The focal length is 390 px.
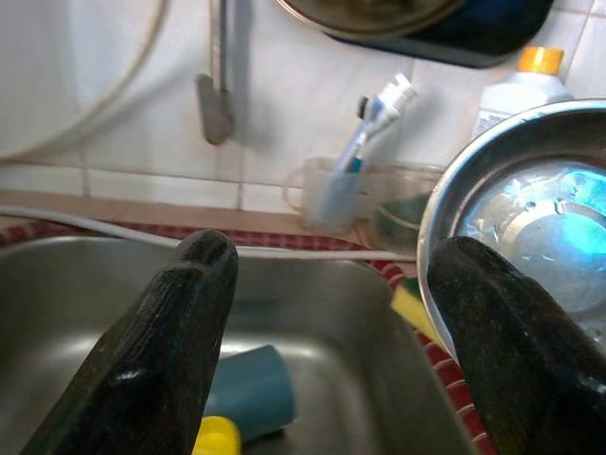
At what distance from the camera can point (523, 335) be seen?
65 mm

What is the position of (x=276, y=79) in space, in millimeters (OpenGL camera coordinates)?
(-32, 163, -429)

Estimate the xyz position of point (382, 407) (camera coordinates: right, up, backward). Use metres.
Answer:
(0.071, -0.169, -0.352)

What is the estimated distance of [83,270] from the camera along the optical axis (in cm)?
39.8

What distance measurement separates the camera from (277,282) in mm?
427

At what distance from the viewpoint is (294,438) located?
0.373 metres

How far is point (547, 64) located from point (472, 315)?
1.318 feet

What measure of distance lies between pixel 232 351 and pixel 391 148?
310 millimetres

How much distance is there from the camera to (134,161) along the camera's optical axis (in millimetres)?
452

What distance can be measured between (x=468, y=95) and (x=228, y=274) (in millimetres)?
451

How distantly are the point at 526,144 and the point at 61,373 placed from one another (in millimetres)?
469

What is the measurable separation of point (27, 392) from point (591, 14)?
0.727m

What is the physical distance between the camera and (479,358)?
78 millimetres

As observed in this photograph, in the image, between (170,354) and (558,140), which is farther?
(558,140)

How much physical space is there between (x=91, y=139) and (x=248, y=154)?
179 millimetres

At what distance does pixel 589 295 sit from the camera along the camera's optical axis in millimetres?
171

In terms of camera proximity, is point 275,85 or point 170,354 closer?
point 170,354

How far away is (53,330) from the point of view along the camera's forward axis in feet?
1.315

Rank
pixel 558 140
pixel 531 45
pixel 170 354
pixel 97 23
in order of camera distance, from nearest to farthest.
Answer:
pixel 170 354 < pixel 558 140 < pixel 97 23 < pixel 531 45

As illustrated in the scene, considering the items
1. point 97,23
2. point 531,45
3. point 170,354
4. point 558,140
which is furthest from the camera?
point 531,45

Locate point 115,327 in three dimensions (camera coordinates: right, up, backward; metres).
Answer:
(-0.033, -0.018, -0.065)

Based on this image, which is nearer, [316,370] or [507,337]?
[507,337]

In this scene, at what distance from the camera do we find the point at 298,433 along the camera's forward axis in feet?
1.241
